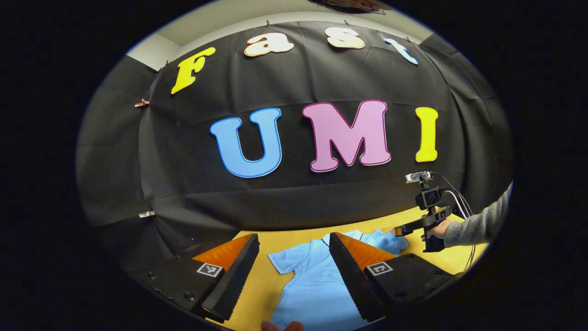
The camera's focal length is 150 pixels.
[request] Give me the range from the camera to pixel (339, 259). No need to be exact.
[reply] 4 inches.
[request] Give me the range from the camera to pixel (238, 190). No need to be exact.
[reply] 24 inches.
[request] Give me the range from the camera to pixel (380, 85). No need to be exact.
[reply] 19 inches.
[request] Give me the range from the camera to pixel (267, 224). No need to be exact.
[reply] 28 inches.
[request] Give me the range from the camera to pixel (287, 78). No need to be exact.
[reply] 20 inches.
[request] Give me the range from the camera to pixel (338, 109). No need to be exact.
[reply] 20 inches.
